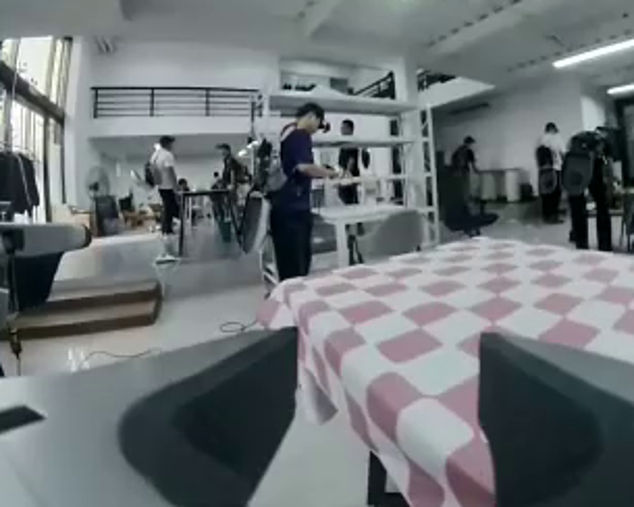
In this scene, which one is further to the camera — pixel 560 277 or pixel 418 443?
pixel 560 277

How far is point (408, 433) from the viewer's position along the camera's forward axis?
11.99 inches

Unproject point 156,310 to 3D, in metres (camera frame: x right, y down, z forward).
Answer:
(-1.388, 0.527, 2.737)

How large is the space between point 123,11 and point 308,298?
3.53m

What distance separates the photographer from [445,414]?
0.29 metres

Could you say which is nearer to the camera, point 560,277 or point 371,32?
point 560,277

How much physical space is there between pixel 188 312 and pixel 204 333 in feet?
1.73

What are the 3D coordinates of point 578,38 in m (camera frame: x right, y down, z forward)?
(3.605, -2.887, 2.670)

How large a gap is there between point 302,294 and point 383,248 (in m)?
1.31

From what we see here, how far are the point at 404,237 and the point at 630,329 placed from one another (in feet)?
5.35

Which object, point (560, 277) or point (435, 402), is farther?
point (560, 277)

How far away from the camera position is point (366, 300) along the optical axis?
612mm

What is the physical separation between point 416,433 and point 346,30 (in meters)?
4.05

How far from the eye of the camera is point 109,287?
9.637ft

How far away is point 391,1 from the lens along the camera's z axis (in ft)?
8.25

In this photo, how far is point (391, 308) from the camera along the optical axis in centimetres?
55.9

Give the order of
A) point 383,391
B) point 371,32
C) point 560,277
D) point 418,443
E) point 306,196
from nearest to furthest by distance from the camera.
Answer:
point 418,443
point 383,391
point 560,277
point 306,196
point 371,32

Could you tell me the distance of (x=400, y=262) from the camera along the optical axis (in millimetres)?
833

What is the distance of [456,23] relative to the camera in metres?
2.90

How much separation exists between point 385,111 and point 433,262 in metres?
3.21

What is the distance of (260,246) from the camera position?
7.455ft

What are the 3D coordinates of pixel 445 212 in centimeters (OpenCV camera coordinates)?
(152.5, -44.7, 348.6)

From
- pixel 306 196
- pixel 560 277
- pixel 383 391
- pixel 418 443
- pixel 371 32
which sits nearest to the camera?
pixel 418 443
